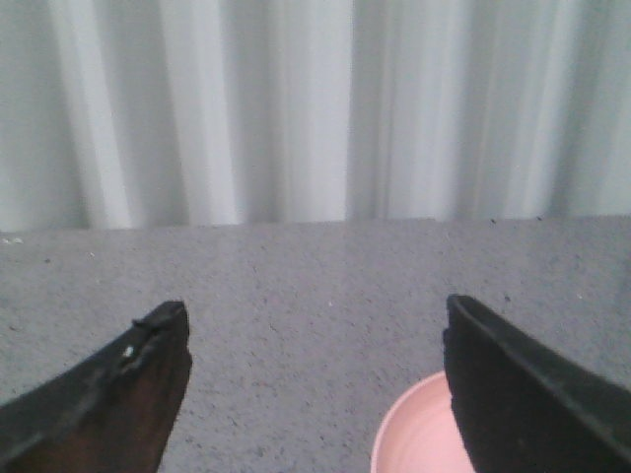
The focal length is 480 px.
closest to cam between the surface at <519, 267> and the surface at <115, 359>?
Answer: The surface at <115, 359>.
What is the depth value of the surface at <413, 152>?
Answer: About 0.665 m.
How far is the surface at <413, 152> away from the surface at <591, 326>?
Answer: About 0.304 m.
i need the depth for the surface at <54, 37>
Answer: About 0.597 m.
